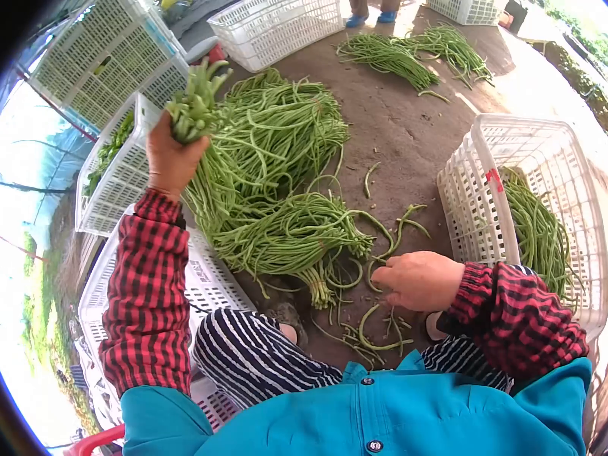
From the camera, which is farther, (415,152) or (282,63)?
(282,63)

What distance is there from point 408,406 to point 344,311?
0.498 metres

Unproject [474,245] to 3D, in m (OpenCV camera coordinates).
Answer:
(0.417, 0.044, 0.464)

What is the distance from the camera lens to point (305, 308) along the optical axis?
67.7 cm

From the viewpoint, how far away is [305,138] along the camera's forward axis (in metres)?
0.625

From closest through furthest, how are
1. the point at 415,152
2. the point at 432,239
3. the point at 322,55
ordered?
1. the point at 432,239
2. the point at 415,152
3. the point at 322,55

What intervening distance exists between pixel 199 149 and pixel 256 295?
1.757 feet

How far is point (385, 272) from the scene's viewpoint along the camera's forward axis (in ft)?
0.900

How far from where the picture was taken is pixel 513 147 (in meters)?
0.431

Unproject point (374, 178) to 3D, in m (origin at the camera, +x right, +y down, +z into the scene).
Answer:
(0.223, -0.158, 0.710)

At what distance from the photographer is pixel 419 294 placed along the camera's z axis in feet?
0.749

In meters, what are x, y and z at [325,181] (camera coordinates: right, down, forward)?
(0.067, -0.147, 0.728)

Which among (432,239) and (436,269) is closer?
(436,269)

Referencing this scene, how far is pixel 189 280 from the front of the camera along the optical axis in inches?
20.81

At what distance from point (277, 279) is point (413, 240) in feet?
1.390

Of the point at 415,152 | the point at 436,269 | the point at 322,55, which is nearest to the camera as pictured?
the point at 436,269

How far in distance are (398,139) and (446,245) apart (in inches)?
15.22

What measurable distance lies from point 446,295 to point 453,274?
0.082ft

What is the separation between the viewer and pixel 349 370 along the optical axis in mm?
380

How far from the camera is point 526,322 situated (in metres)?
0.143

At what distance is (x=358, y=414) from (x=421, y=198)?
646 mm

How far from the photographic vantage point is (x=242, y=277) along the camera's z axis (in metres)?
0.711
